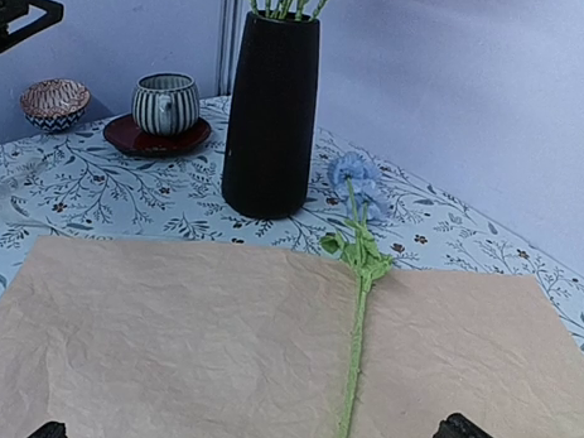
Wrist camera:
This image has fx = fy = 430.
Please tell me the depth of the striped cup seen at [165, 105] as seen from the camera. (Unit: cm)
56.0 cm.
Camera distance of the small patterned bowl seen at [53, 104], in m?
0.644 m.
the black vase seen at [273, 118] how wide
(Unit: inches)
3.3 in.
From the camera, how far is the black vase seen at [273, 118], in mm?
404 mm.
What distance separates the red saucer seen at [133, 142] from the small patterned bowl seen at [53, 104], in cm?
19.4 cm.
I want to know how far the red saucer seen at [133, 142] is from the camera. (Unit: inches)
22.8 in.
